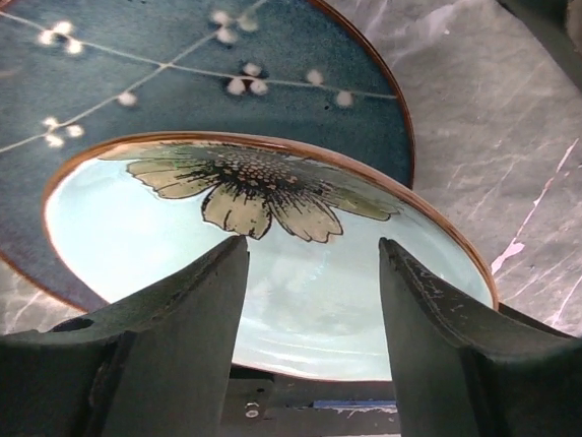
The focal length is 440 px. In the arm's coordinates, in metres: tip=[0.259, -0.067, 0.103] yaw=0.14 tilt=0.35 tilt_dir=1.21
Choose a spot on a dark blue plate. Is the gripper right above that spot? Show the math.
Dark blue plate: at (146, 41)
Going straight down, the gripper lands at: (290, 143)
Gap right in the image ≈ -0.056 m
Gap up in the image ≈ 0.051 m
Image right, in the arm's axes = (cos(yaw), sin(yaw)) = (cos(0.14), sin(0.14)) = (0.990, 0.140)
Image up, in the arm's axes = (-sin(yaw), cos(yaw)) = (-0.140, 0.990)
Move = gap right · image right + gap up · image up = -0.056 · (0.990, 0.140) + 0.051 · (-0.140, 0.990) = (-0.063, 0.043) m
Target = tip + move = (0.259, -0.067) + (-0.063, 0.043) = (0.196, -0.024) m
Length of the move = √((-0.063)² + 0.043²) = 0.076 m
Lined up (within 0.02 m)? 0.076 ≥ 0.02, so no
